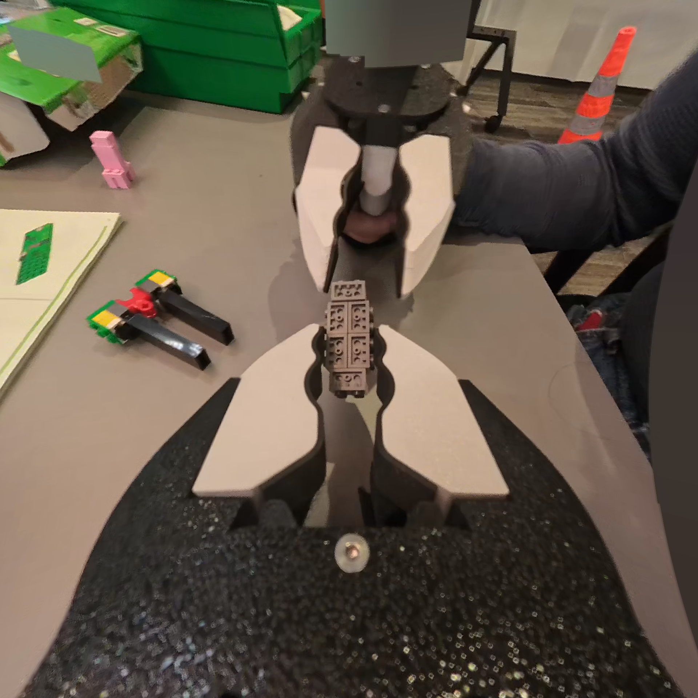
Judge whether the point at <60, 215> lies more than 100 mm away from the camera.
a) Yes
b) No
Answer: a
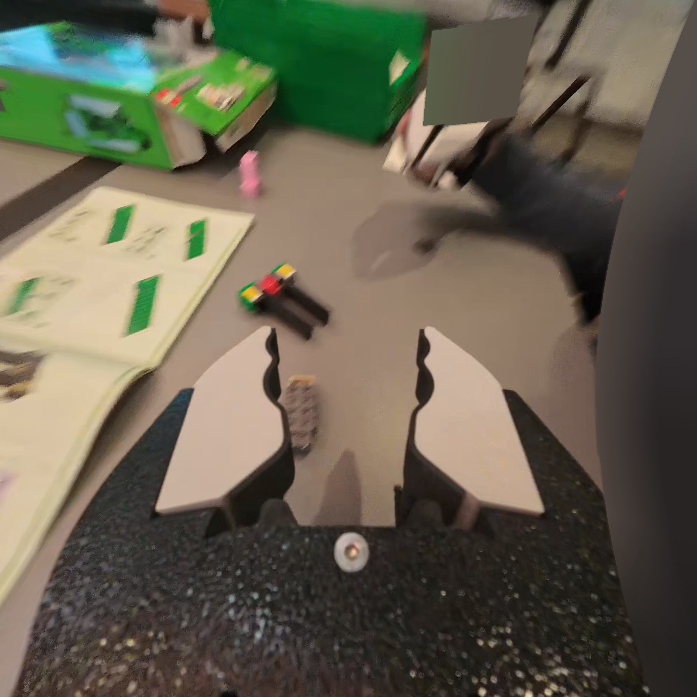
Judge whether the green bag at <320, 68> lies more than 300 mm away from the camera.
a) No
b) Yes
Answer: b
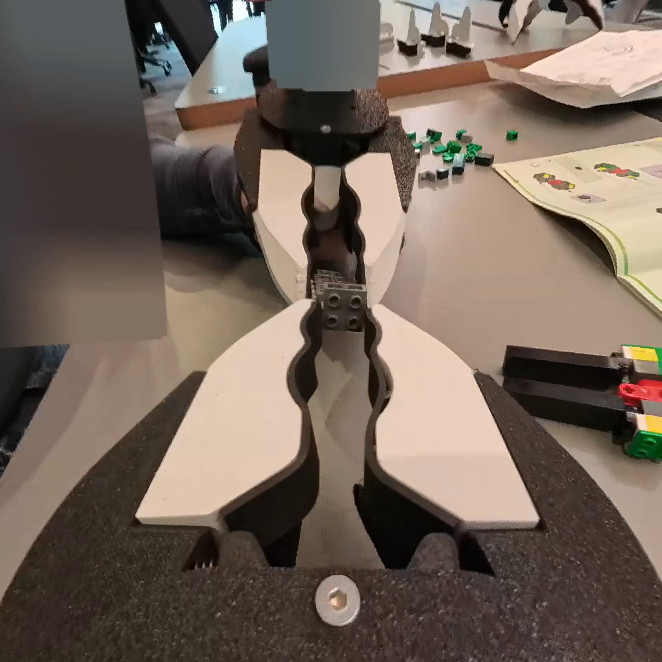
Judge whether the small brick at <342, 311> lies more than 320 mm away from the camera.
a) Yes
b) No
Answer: b
